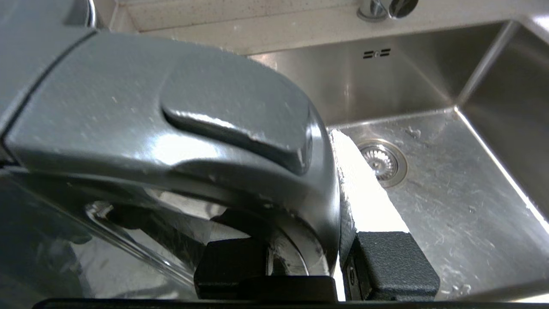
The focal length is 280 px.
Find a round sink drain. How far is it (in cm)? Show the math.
Location: (384, 157)
Opposite edges: (373, 140), (399, 182)
Span in the image = √((399 − 373)² + (182 − 140)²) = 49 px
Real span ≈ 10.4 cm
Depth = focal length × real span ÷ span in the image = 280 × 10.4 ÷ 49 = 59.4 cm
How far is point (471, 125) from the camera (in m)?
0.61
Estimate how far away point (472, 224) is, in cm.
49.6
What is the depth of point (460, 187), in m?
0.54
